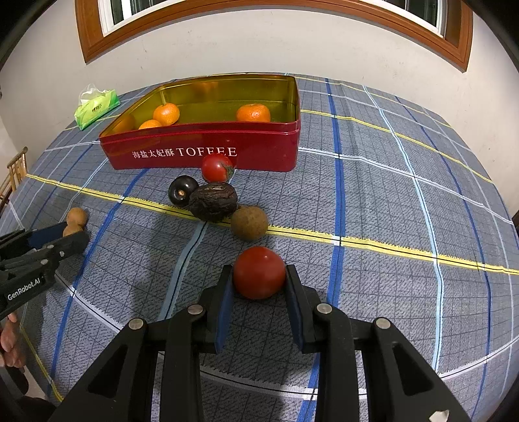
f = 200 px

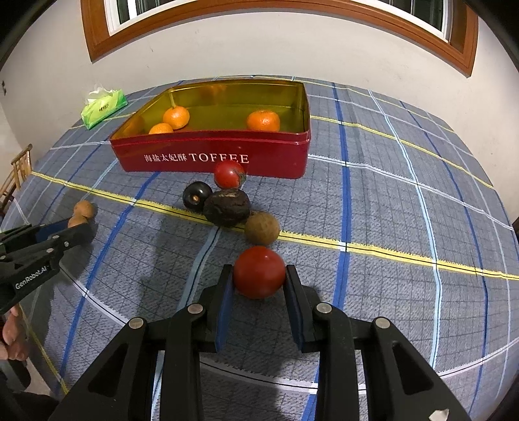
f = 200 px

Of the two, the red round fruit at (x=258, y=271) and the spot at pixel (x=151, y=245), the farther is the spot at pixel (x=151, y=245).
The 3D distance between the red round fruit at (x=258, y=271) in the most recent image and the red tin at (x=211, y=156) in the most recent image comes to 129 mm.
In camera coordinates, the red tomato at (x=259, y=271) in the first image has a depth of 106 mm.
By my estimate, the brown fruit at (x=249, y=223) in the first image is 132 mm from the camera.
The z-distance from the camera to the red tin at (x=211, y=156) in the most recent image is 185 mm.
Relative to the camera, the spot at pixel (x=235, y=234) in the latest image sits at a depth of 161 mm.
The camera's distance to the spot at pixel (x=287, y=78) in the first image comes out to 245 mm.
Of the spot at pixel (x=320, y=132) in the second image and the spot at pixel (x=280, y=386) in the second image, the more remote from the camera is the spot at pixel (x=320, y=132) in the second image.
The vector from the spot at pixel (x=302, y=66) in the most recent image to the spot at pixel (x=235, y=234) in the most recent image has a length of 614 mm.
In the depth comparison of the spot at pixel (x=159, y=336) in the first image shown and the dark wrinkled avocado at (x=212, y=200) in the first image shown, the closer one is the spot at pixel (x=159, y=336) in the first image shown.
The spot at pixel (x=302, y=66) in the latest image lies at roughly 482 mm from the camera.
